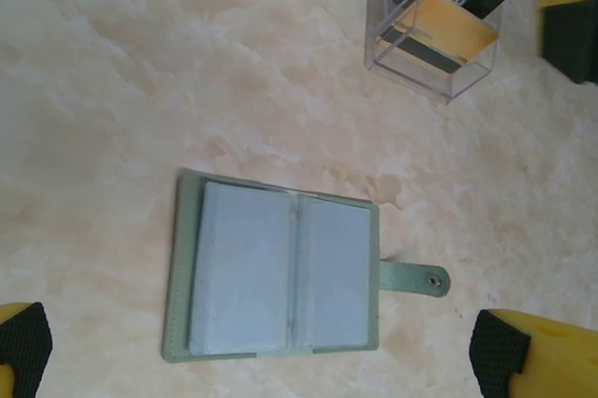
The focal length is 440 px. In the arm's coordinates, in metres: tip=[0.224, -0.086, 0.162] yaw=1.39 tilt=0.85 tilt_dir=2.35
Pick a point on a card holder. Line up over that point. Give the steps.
Card holder: pixel (281, 271)
Spot straight below the gripper: (96, 288)
Offset right in the picture: about 0.108 m
Offset up in the picture: about 0.009 m
Picture right, in the arm's axes = (cos(yaw), sin(yaw)) = (cos(1.39), sin(1.39)) = (0.180, 0.984)
Picture up, in the arm's axes = (-sin(yaw), cos(yaw)) = (-0.984, 0.180)
Move = offset right * picture right + offset up * picture up = 0.108 * (0.180, 0.984) + 0.009 * (-0.984, 0.180) = (0.011, 0.108) m
New position = tip + move = (0.224, -0.086) + (0.011, 0.108) = (0.235, 0.022) m
Distance to move = sqrt(0.011^2 + 0.108^2) = 0.109 m
Lined up already (within 0.02 m)? 0.109 >= 0.02, so no
